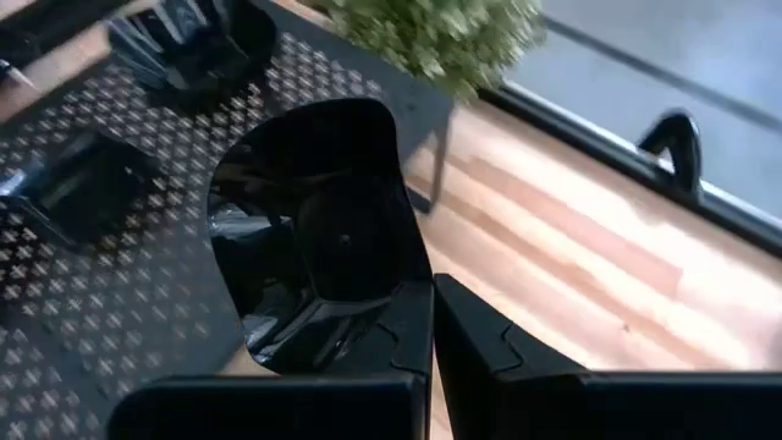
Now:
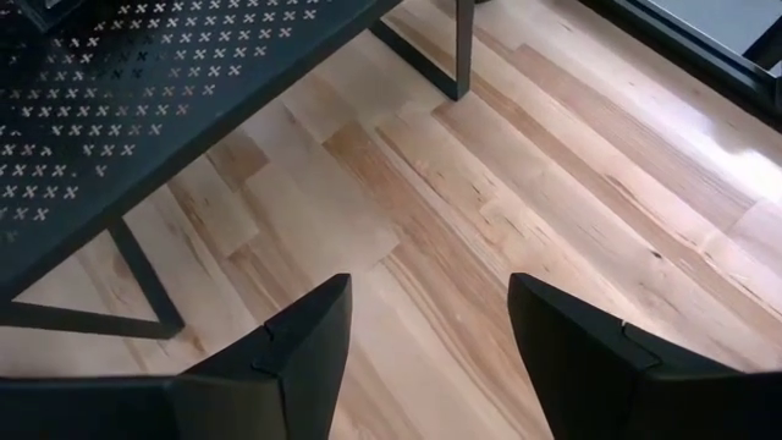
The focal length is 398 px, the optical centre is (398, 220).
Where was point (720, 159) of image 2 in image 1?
[646, 234]
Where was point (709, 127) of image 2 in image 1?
[632, 210]
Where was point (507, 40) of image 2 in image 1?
[461, 154]
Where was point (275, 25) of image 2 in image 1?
hidden
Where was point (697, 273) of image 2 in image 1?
[658, 337]
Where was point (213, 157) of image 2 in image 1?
hidden
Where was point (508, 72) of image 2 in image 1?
[465, 181]
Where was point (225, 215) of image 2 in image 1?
hidden
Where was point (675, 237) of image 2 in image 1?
[634, 308]
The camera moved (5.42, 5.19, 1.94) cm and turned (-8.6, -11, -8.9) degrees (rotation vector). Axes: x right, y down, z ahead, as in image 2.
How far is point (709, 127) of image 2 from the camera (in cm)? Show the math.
In image 1: (632, 210)
Lens distortion: small
Without the rotation = (632, 210) rotated by (8.6, 11, 8.9) degrees = (756, 193)
Shift in y = 193 - 127 = 66 px
Pixels from centre = 193 - 220 = -27 px
Depth = (focal length * move down - pixels from centre * move ahead) / shift = (398 * 5.19 - (-27) * 1.94) / 66 = (2065.62 - (-52.38)) / 66 = 2118 / 66 = 32.1 cm
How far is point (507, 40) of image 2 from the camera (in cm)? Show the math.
In image 1: (461, 154)
Lens distortion: small
Without the rotation = (461, 154) rotated by (8.6, 11, 8.9) degrees = (562, 103)
Shift in y = 103 - 40 = 63 px
Pixels from centre = 103 - 220 = -117 px
Depth = (focal length * move down - pixels from centre * move ahead) / shift = (398 * 5.19 - (-117) * 1.94) / 63 = (2065.62 - (-226.98)) / 63 = 2292.6 / 63 = 36.4 cm
